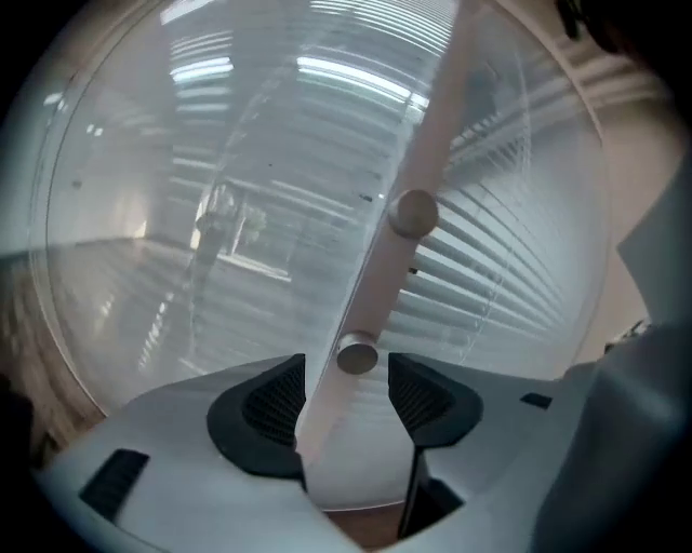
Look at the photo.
When you look at this photo, can you tell me which of the two, the spot at 253,152 or the spot at 451,201, is positioned farther away from the camera that took it? Answer in a sentence.
Answer:
Measured from the camera, the farther of the spot at 253,152 and the spot at 451,201 is the spot at 451,201.
How far is the spot at 285,279 to the spot at 345,212? Answer in a sentence.
Answer:
From the spot at 285,279 to the spot at 345,212 it is 7.6 centimetres.
How far does the spot at 360,251 sit from the spot at 451,201? Answer in a sentence.
Answer:
The straight-line distance between the spot at 451,201 and the spot at 360,251 is 11.1 centimetres.
Work out how far the spot at 471,277 is from the camera's viewpoint. Answer in a sentence.
Answer:
From the viewpoint of this photo, the spot at 471,277 is 16.2 centimetres away.
